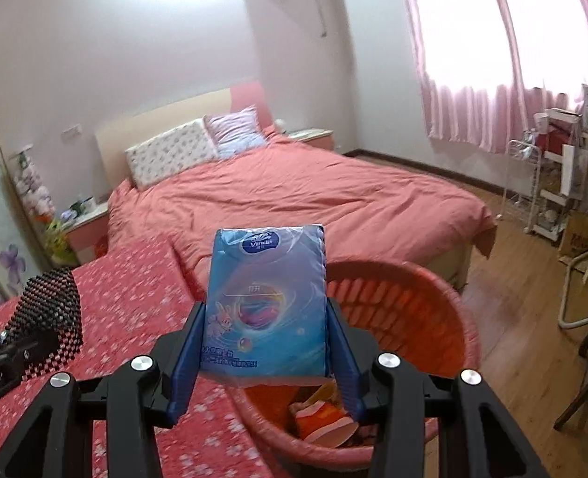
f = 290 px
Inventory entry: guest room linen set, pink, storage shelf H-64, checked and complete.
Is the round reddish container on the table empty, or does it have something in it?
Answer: It has a few items in the bottom.
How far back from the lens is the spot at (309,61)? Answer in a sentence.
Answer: In this image, the depth of the spot at (309,61) is roughly 2448 mm.
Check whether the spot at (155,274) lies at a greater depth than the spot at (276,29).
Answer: no
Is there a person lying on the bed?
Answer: No, nobody is lying on the bed.
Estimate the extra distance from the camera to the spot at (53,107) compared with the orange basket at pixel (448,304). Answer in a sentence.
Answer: The camera's distance to the spot at (53,107) is greater than its distance to the orange basket at pixel (448,304) by 1158 mm.
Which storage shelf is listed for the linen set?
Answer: Shelf H-64
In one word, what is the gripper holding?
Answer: Pack
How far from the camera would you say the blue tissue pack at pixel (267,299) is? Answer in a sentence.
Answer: The range from the camera to the blue tissue pack at pixel (267,299) is 107 mm.
